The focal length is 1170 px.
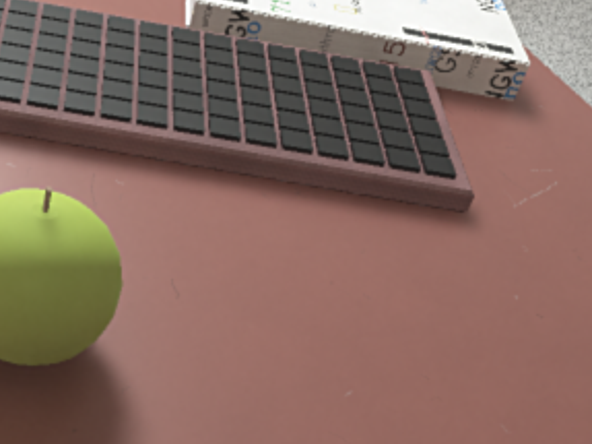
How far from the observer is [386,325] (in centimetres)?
54.5

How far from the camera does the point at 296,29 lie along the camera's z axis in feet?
2.376

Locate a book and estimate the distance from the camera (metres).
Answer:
(353,3), 0.760 metres

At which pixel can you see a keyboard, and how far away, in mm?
(126, 87), 621 mm

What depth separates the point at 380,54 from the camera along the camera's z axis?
73.9 centimetres

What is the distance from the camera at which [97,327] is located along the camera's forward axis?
0.440 meters

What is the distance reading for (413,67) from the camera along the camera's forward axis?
2.446ft

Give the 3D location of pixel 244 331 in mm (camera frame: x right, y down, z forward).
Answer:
(-22, 47, 513)

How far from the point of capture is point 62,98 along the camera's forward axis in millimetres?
602

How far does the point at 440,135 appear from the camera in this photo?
0.668 metres

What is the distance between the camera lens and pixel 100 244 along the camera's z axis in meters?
0.437
